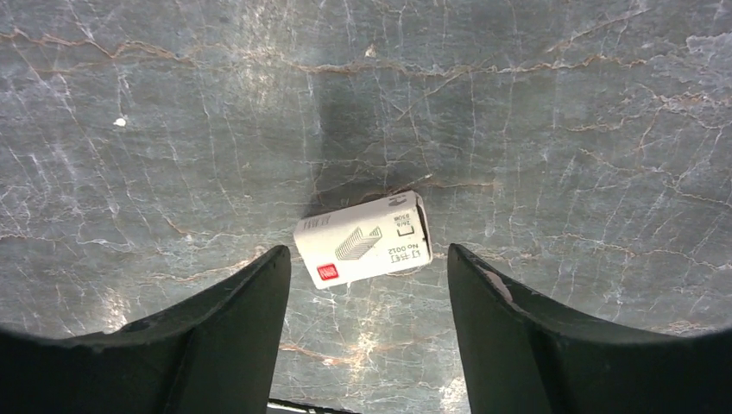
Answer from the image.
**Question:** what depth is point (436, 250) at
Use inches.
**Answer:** Estimated at 7.1 inches.

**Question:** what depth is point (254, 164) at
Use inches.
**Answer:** Estimated at 6.3 inches.

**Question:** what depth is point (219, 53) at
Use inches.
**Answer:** Estimated at 5.5 inches.

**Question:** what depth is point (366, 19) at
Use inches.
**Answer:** Estimated at 5.3 inches.

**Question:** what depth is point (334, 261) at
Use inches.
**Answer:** Estimated at 6.3 inches.

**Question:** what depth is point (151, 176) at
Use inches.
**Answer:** Estimated at 6.4 inches.

